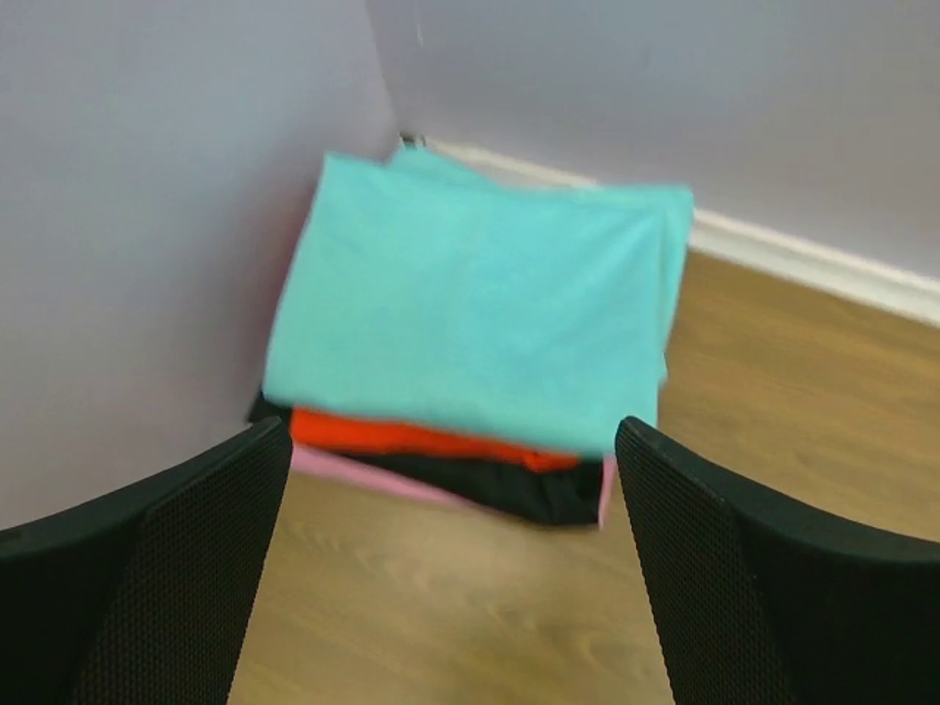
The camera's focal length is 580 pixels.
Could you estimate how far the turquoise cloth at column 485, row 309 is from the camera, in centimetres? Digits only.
35.0
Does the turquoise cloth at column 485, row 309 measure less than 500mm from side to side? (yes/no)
Yes.
